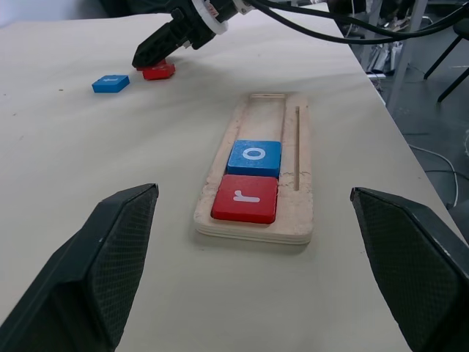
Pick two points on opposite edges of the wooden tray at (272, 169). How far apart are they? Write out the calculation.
Real span: about 5.7 cm
Opposite edges: (211, 169), (311, 169)
Span in pixels = 311 - 211 = 100 px
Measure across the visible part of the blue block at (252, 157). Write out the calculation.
Real span: about 2.9 cm
Opposite edges: (230, 156), (280, 159)
Span in pixels = sqrt((280 - 230)^2 + (159 - 156)^2) = 50 px
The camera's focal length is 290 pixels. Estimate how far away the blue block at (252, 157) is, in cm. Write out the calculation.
Depth = focal length * real span / span in pixels = 290 * 2.9 / 50 = 16.8 cm
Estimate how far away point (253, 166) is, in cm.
16.2
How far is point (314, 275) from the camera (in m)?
0.12
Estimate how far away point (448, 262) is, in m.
0.06
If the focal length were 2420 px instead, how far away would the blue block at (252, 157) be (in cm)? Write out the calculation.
Depth = focal length * real span / span in pixels = 2420 * 2.9 / 50 = 140.4 cm
